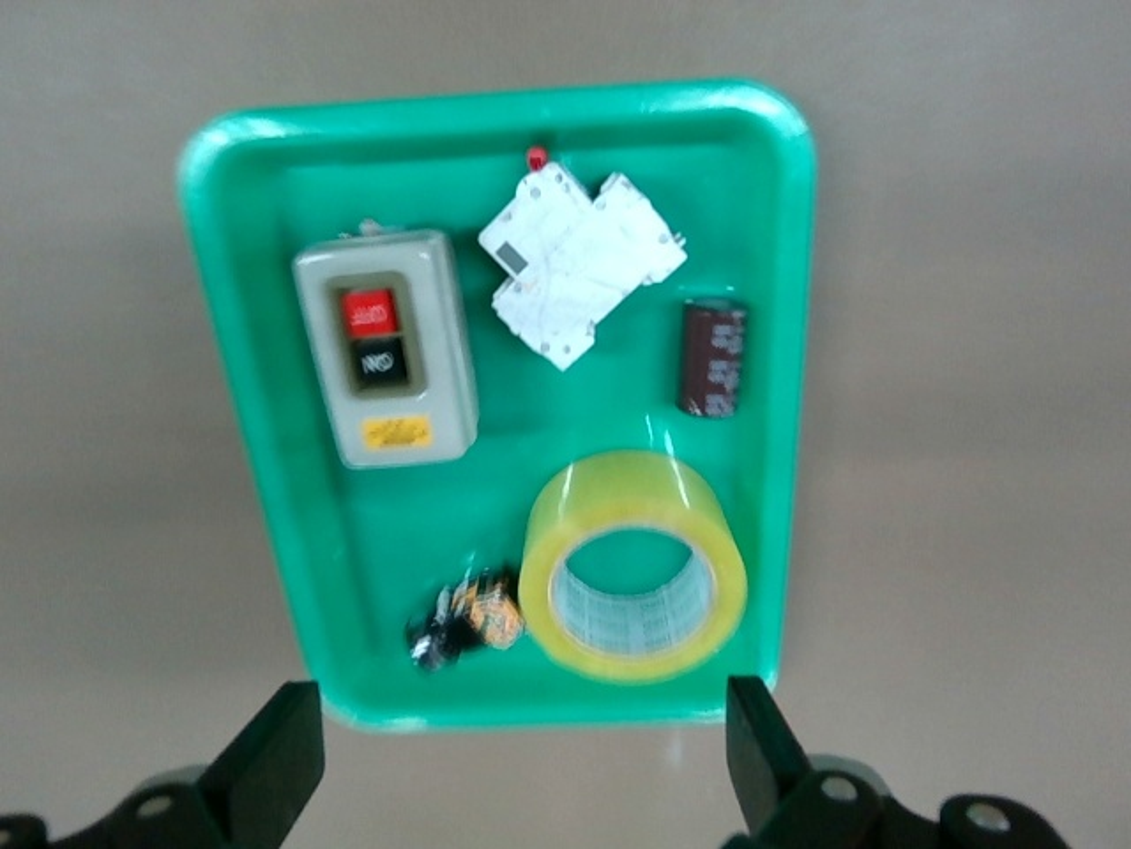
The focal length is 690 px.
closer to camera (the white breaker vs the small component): the white breaker
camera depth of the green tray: 32.6 centimeters
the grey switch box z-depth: 28.4 centimeters
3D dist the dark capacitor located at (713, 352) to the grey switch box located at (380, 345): 14.4 centimeters
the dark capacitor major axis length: 5.3 centimeters
